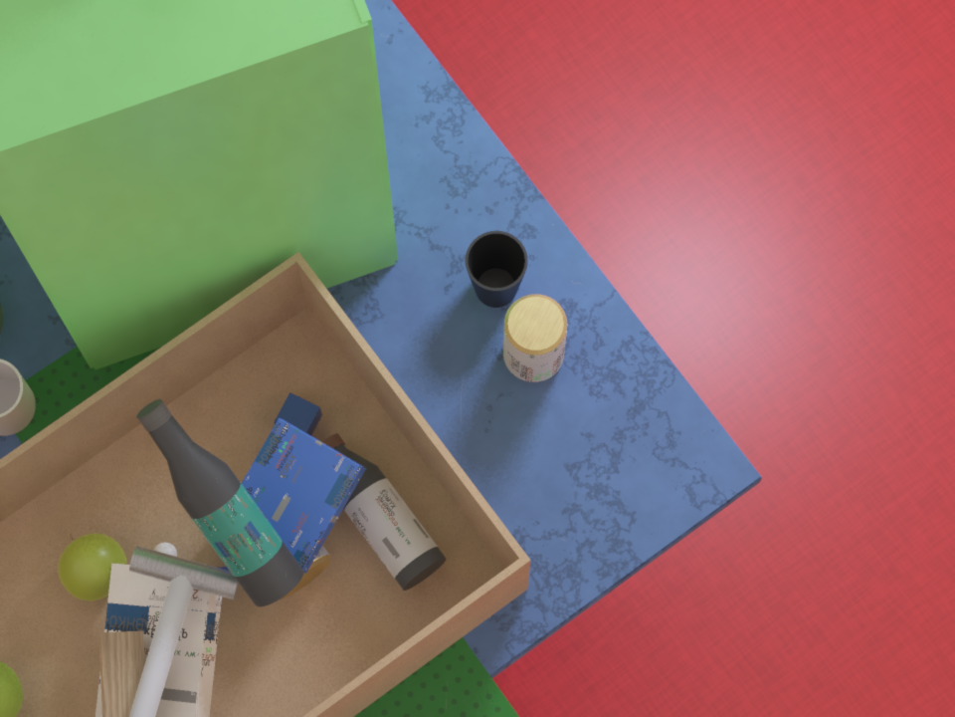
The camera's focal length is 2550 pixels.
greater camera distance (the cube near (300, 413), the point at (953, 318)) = point at (953, 318)
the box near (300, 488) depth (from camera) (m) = 2.62
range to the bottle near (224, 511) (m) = 2.51
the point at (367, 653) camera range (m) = 2.69
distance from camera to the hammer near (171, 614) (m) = 2.56
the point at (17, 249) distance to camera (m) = 2.81
